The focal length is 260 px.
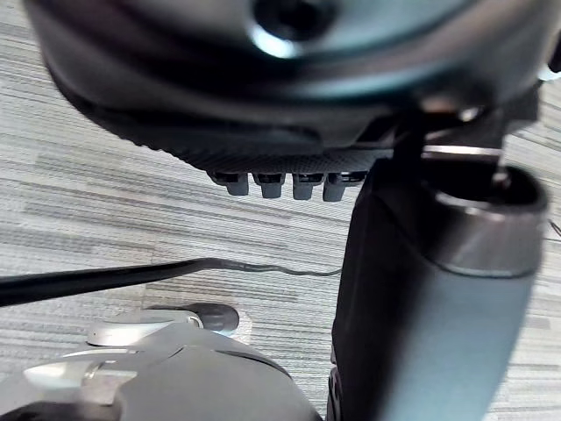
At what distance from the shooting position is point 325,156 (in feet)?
0.221

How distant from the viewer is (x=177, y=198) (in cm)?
57.4

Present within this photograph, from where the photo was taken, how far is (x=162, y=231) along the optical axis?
0.559 meters

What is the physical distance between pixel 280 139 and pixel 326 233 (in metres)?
0.625

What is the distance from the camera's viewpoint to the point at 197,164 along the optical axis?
87 millimetres

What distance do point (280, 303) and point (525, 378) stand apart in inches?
32.26

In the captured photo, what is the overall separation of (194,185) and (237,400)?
20.52 inches

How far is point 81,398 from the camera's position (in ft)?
0.348

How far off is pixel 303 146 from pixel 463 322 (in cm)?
4.7

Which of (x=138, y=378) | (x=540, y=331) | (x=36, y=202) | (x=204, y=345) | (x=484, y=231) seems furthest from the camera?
(x=540, y=331)

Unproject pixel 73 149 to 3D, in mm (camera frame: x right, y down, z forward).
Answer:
(-447, -154, 532)

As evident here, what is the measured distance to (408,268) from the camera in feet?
0.141

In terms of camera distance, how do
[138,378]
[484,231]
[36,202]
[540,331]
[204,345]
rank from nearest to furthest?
[484,231] → [138,378] → [204,345] → [36,202] → [540,331]

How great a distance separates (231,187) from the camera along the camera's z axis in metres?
0.151

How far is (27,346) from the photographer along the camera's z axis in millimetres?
470

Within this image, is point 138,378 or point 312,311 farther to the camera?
point 312,311

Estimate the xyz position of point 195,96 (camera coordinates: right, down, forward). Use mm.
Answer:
(-18, -24, 49)

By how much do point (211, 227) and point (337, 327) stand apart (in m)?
0.557

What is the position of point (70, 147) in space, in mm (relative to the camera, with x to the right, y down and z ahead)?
(-451, -158, 531)

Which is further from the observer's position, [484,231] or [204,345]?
[204,345]

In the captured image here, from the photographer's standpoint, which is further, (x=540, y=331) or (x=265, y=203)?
(x=540, y=331)

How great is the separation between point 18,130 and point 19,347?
1.372ft

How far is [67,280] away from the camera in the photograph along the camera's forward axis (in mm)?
158
